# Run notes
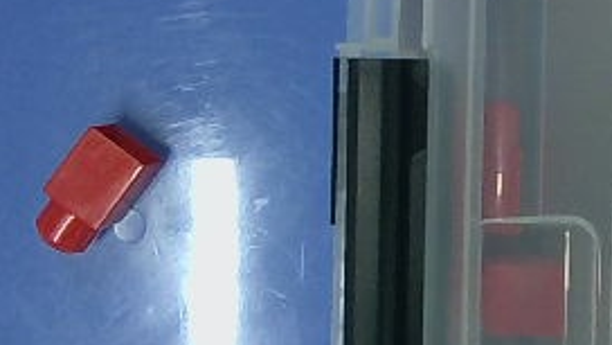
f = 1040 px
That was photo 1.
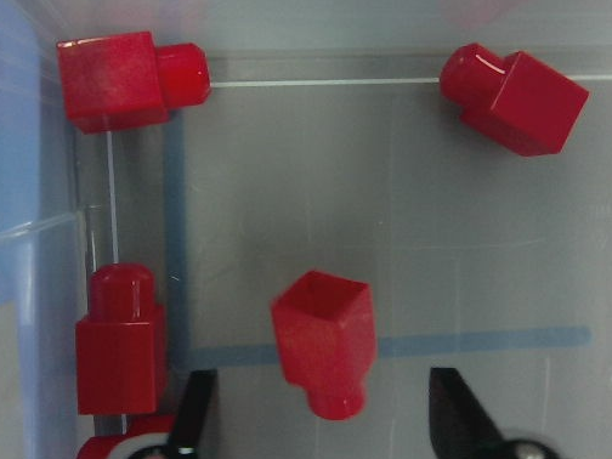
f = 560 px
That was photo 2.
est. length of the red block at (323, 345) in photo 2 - 6 cm
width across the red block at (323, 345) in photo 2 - 4 cm
